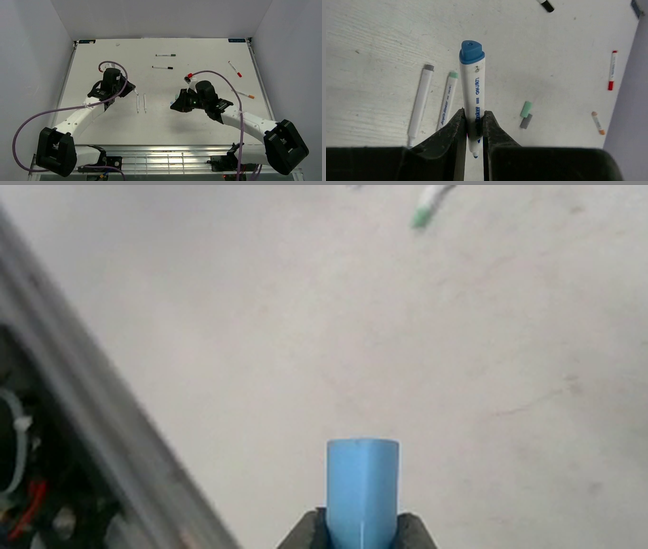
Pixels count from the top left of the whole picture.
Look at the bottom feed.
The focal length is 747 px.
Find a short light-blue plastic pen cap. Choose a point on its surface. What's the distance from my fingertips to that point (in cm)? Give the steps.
Where the fingertips would meet: at (364, 533), depth ≈ 14.9 cm
Short light-blue plastic pen cap: at (362, 492), depth ≈ 13.3 cm
Ahead = object depth − fingertip depth = 13.3 − 14.9 = -1.6 cm
Right of the fingertips ≈ 0.0 cm
Down from the fingertips ≈ -0.9 cm
Straight-line distance = √(ahead² + right² + down²) = √((-1.6)² + 0.0² + (-0.9)²) = 1.8 cm
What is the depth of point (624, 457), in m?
0.227
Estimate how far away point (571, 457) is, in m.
0.238
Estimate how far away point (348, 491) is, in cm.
13.4
